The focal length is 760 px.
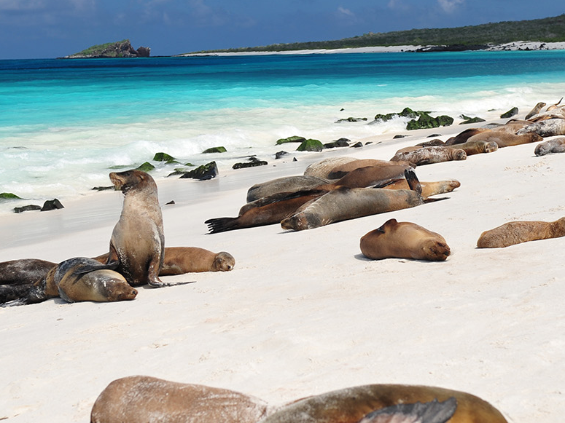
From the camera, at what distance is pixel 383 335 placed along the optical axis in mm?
3926

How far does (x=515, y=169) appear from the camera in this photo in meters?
9.75

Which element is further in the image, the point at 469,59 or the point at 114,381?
the point at 469,59

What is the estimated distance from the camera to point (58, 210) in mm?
11536

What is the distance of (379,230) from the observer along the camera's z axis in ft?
19.4

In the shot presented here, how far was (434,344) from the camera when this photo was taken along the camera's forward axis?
3.70 m

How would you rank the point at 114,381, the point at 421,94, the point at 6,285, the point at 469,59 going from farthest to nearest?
the point at 469,59 > the point at 421,94 > the point at 6,285 > the point at 114,381

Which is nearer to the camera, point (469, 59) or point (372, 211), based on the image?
point (372, 211)

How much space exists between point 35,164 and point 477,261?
1255cm

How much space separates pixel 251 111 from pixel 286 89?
1126 cm

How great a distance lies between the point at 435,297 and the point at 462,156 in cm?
762

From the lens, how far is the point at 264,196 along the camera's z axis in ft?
31.7

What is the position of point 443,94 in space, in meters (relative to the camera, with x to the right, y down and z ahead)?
(6.50, -4.73, 30.85)

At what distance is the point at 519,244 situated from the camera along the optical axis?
221 inches

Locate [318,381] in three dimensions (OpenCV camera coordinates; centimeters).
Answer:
(17, 77, 346)

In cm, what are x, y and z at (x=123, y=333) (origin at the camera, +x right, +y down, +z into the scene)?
(-97, 75, 468)

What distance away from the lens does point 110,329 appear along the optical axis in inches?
190

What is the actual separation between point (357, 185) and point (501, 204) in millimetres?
2104

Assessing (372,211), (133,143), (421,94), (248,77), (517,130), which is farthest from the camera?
(248,77)

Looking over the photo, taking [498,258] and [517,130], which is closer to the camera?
[498,258]

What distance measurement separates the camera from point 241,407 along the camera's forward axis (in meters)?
3.10

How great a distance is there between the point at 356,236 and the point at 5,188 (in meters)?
8.43

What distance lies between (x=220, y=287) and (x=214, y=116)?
2019cm
